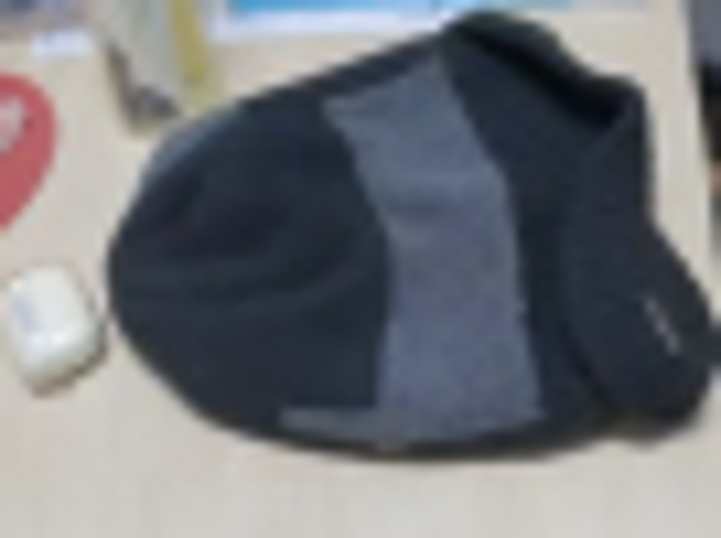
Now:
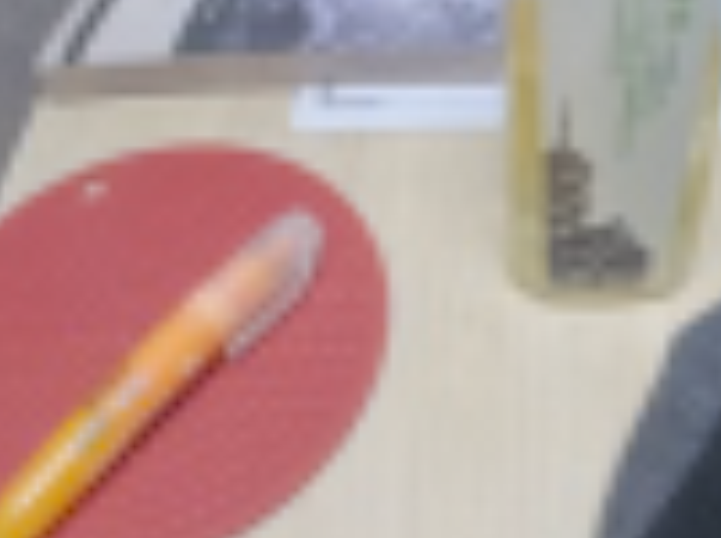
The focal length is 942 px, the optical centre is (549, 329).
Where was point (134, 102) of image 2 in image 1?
out of view
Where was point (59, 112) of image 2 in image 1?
out of view
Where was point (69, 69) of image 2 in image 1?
out of view
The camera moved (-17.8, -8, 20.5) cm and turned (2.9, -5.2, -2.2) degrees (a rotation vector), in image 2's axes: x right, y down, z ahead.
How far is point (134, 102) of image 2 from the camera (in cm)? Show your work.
In image 1: out of view, so can't triangulate
Estimated depth ≈ 36.0 cm
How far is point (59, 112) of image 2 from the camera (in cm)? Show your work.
In image 1: out of view, so can't triangulate
Estimated depth ≈ 35.9 cm
